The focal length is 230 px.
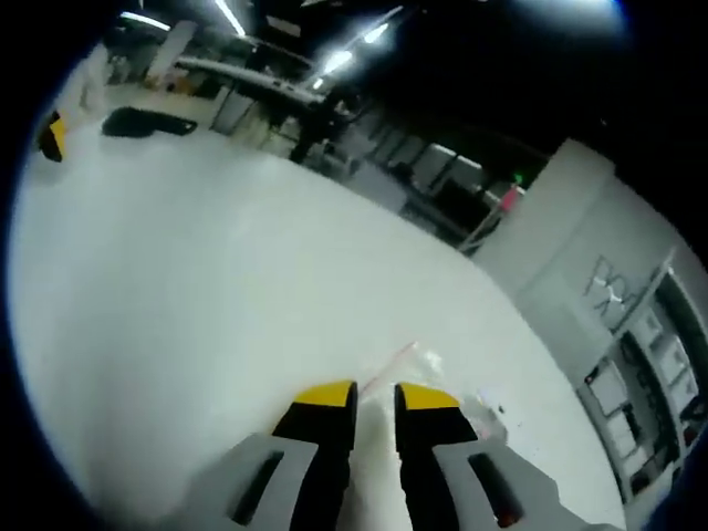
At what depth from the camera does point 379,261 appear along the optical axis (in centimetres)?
29.0

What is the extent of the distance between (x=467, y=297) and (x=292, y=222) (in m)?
0.343

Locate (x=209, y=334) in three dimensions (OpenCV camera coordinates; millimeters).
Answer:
(-79, 29, 94)

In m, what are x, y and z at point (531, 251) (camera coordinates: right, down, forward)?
(1.621, -0.240, 1.948)

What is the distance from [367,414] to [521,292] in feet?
7.975

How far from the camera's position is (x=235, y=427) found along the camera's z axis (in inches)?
2.74

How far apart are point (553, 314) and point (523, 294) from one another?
39.1cm

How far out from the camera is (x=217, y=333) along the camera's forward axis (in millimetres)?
97

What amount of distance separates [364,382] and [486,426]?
128mm

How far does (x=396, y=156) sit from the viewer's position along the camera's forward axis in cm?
408.8

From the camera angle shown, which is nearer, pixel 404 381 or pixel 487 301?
pixel 404 381

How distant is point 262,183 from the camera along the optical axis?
0.265m

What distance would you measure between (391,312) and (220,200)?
194 millimetres

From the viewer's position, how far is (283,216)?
232 millimetres

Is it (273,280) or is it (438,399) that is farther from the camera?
(273,280)

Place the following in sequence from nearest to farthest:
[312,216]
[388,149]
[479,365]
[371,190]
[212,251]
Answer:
[212,251] < [479,365] < [312,216] < [371,190] < [388,149]

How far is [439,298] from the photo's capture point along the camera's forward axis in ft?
1.058

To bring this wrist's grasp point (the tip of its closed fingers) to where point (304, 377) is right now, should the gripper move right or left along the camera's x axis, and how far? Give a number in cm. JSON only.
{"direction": "left", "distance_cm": 4.6}

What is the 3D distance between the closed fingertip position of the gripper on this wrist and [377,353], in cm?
3.4

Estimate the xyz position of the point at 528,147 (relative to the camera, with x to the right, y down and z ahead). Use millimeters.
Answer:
(2311, -1872, 2470)

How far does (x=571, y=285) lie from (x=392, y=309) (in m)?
2.412

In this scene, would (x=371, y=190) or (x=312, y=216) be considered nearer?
(x=312, y=216)

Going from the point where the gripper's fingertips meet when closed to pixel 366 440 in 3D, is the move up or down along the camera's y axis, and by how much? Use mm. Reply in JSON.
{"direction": "down", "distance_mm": 31}

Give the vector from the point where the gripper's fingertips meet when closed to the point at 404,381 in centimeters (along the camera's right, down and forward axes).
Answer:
(1.3, 1.9, 2.6)

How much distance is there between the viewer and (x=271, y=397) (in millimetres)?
92

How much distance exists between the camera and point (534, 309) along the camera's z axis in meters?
1.890

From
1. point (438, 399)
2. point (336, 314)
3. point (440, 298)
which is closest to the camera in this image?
point (438, 399)
